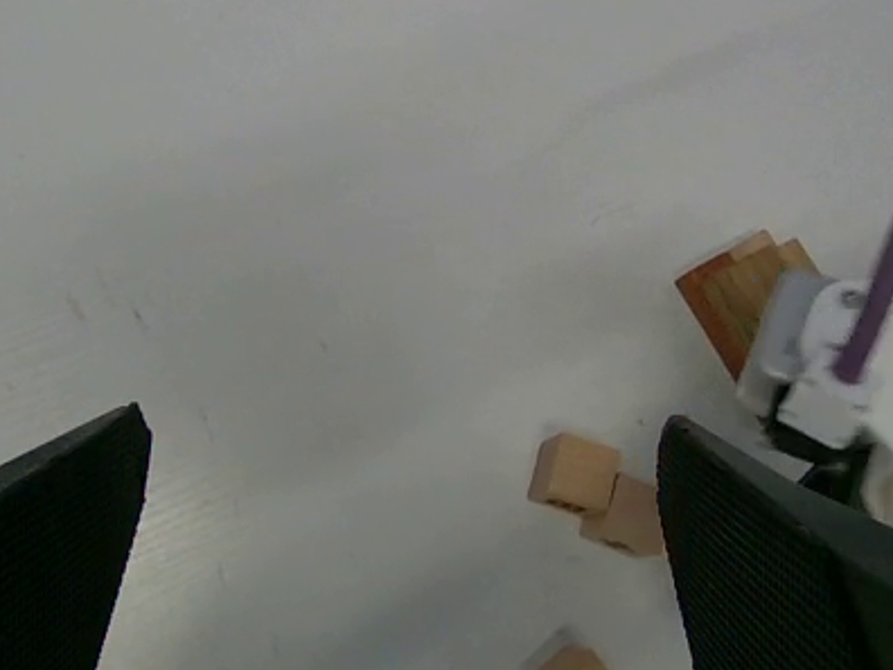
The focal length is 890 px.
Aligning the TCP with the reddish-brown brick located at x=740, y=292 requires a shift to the right.
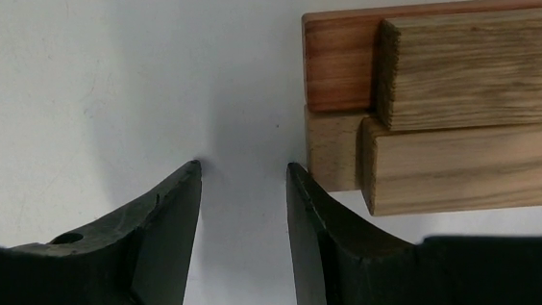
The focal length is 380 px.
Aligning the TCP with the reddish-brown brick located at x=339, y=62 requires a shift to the right.
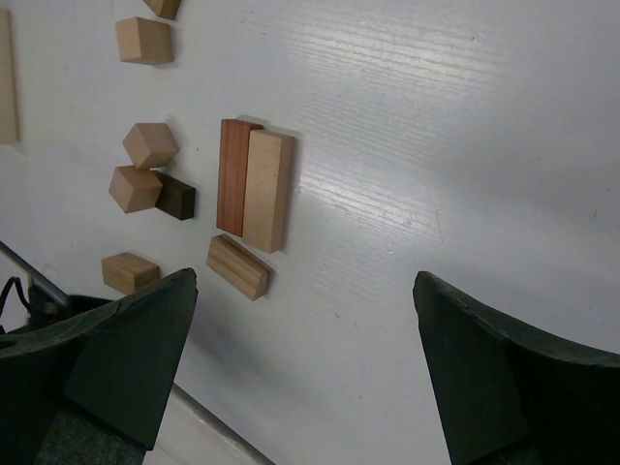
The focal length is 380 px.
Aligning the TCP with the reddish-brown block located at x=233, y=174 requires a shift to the left.
